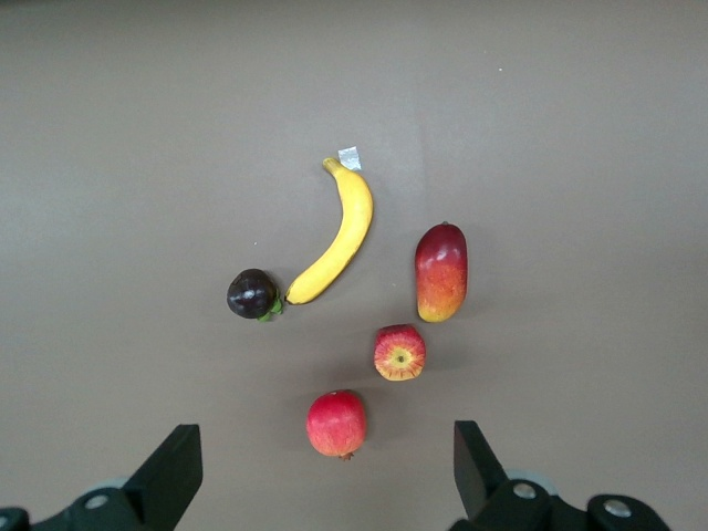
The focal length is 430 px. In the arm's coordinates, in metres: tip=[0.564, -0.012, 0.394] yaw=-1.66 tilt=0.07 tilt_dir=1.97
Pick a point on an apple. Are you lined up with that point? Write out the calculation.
Apple: pixel (401, 352)
Where the gripper would land: (368, 280)
Offset right in the picture ≈ 0.039 m
Offset up in the picture ≈ -0.078 m
Picture right, in the arm's axes = (cos(yaw), sin(yaw)) = (cos(-1.66), sin(-1.66)) = (-0.089, -0.996)
Picture up, in the arm's axes = (-sin(yaw), cos(yaw)) = (0.996, -0.089)
Move = offset right × picture right + offset up × picture up = 0.039 × (-0.089, -0.996) + (-0.078) × (0.996, -0.089) = (-0.081, -0.032) m
Goal = tip + move = (0.564, -0.012) + (-0.081, -0.032) = (0.483, -0.044) m
Distance to move = √((-0.081)² + (-0.032)²) = 0.087 m
Lined up (within 0.02 m)? 0.087 ≥ 0.02, so no
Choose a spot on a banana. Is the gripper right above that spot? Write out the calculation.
Banana: pixel (342, 235)
Where the gripper would land: (368, 280)
Offset right in the picture ≈ -0.030 m
Offset up in the picture ≈ 0.062 m
Picture right, in the arm's axes = (cos(yaw), sin(yaw)) = (cos(-1.66), sin(-1.66)) = (-0.089, -0.996)
Picture up, in the arm's axes = (-sin(yaw), cos(yaw)) = (0.996, -0.089)
Move = offset right × picture right + offset up × picture up = -0.030 × (-0.089, -0.996) + 0.062 × (0.996, -0.089) = (0.064, 0.024) m
Goal = tip + move = (0.564, -0.012) + (0.064, 0.024) = (0.628, 0.012) m
Distance to move = √(0.064² + 0.024²) = 0.068 m
Lined up (within 0.02 m)? 0.068 ≥ 0.02, so no
